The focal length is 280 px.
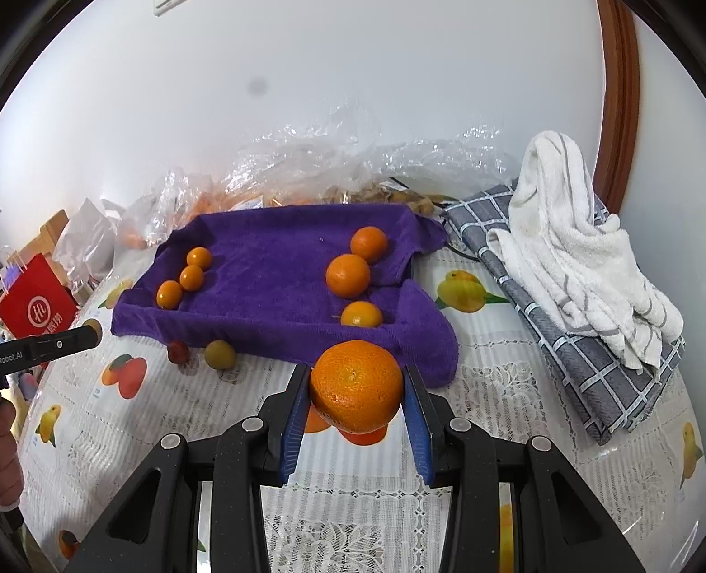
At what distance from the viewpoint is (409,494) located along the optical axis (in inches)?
5.41

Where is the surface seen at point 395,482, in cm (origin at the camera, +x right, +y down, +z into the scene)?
(2.7, 12.5, 14.5)

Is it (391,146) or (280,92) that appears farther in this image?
(280,92)

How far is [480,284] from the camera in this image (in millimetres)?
276

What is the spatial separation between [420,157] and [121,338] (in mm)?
437

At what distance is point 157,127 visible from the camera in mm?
398

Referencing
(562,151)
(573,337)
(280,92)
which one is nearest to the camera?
(573,337)

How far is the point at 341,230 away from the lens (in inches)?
14.08

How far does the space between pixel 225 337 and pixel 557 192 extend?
1.124 ft

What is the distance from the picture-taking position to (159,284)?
0.961ft

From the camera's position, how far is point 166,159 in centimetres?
44.8

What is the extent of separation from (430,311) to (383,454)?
10.9cm

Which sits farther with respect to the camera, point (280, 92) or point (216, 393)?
point (280, 92)

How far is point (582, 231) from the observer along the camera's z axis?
0.179 metres

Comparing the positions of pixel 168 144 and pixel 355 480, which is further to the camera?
pixel 168 144

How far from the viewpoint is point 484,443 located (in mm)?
63

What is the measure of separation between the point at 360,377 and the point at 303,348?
0.121 m

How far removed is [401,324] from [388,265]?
103mm

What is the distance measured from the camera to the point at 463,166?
0.997 feet

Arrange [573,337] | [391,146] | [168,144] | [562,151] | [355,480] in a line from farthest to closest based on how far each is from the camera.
[168,144] > [391,146] > [562,151] > [573,337] > [355,480]

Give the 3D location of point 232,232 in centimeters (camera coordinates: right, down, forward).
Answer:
(-18.0, -8.2, 38.6)

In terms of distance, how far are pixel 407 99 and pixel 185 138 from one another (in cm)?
41.5

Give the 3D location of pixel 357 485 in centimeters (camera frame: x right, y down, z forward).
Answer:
(0.3, 12.7, 14.6)
